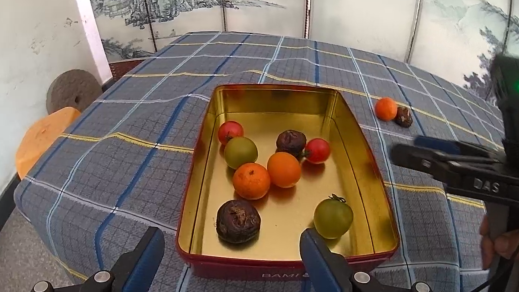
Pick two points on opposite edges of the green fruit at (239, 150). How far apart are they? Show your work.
Real size ≈ 3.5 cm
Edges: (224, 157), (255, 145)
Size in pixels = sqrt((255 - 224)^2 + (157 - 145)^2) = 33 px
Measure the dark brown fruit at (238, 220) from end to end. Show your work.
Real size ≈ 3.8 cm
Edges: (238, 199), (238, 243)
Size in pixels = 243 - 199 = 44 px
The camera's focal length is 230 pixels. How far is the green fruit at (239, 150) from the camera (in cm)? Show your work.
Depth = focal length * real size / size in pixels = 230 * 3.5 / 33 = 24.4 cm
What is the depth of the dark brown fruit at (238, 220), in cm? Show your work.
Depth = focal length * real size / size in pixels = 230 * 3.8 / 44 = 19.9 cm
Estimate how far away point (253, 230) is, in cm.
19.1
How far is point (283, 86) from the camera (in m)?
0.290
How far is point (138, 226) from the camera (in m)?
0.212
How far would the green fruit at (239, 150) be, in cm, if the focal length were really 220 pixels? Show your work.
Depth = focal length * real size / size in pixels = 220 * 3.5 / 33 = 23.3 cm
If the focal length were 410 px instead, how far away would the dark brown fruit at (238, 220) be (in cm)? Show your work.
Depth = focal length * real size / size in pixels = 410 * 3.8 / 44 = 35.4 cm
